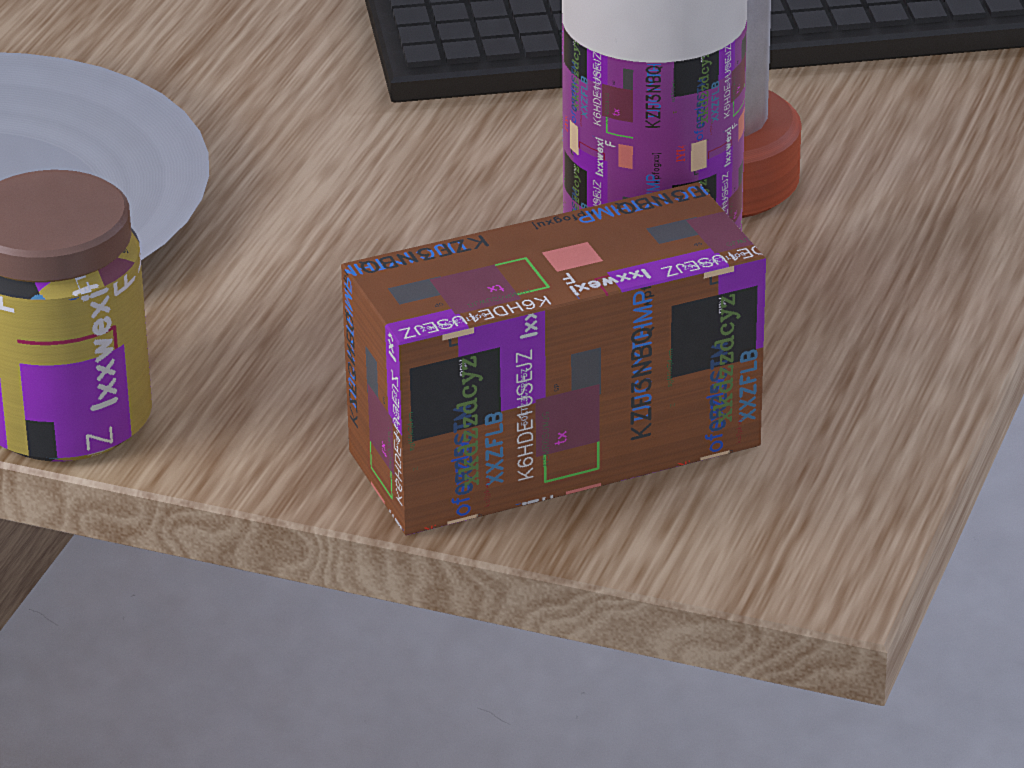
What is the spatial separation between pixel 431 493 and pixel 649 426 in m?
0.10

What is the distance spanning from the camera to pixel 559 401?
5.027 feet

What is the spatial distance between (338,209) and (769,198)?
0.20 metres

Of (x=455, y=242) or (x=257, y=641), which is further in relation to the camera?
(x=257, y=641)

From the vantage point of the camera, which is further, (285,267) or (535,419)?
(285,267)

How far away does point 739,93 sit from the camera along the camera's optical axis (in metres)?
1.58

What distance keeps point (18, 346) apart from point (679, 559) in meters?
0.28

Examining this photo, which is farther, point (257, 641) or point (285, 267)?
point (257, 641)

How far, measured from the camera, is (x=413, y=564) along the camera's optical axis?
153.4 centimetres

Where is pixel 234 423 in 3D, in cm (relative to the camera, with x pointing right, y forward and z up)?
(-11.6, 160.5, -1.7)

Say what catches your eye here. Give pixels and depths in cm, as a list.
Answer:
- box (553, 356): 151.9 cm

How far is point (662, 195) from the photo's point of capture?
157.4cm

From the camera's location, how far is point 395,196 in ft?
5.76

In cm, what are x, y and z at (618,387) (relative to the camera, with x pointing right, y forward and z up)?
(4.3, 154.0, -0.1)

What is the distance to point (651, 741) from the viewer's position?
246.4 centimetres

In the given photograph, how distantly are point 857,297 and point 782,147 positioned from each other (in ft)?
0.28

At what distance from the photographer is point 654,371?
5.063 ft

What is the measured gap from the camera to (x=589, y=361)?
5.011ft
